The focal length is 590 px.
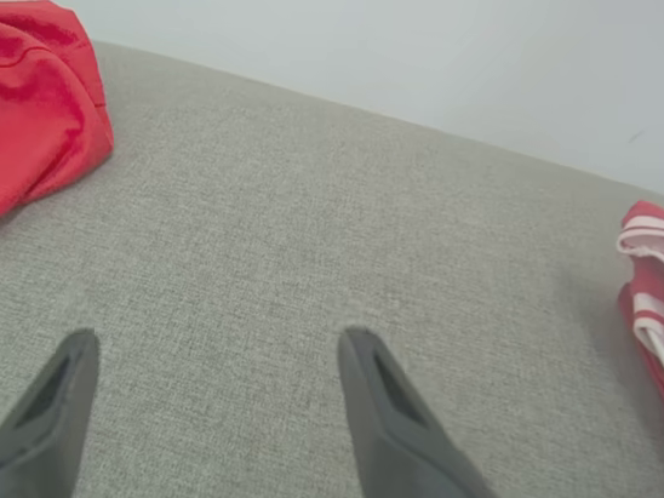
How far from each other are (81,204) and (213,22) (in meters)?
0.424

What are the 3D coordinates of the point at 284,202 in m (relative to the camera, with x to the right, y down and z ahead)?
(-0.024, -0.022, 0.293)

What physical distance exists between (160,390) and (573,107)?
1.895ft

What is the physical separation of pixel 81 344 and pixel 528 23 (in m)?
0.611

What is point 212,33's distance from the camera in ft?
2.035

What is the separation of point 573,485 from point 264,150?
0.225m

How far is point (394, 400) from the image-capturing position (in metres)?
0.090

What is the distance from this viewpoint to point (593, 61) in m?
0.629

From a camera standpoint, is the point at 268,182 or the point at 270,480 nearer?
the point at 270,480

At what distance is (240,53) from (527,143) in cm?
31.0

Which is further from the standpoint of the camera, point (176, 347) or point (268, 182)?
point (268, 182)

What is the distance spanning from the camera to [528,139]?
0.662 meters

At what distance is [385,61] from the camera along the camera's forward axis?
63.2cm

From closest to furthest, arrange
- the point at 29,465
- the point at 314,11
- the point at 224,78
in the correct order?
the point at 29,465, the point at 224,78, the point at 314,11

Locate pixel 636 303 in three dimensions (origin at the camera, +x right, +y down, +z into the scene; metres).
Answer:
(0.118, 0.023, 0.251)

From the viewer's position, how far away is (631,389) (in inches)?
9.90

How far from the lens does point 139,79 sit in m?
0.389

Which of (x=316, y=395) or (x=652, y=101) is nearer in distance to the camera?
(x=316, y=395)

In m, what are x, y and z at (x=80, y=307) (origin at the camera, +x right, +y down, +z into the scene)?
(-0.091, 0.020, 0.200)

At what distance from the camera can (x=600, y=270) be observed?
0.325m

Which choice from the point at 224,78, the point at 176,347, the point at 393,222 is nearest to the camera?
the point at 176,347

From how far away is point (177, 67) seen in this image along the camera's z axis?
1.428 ft

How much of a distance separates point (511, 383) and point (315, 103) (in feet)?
0.891
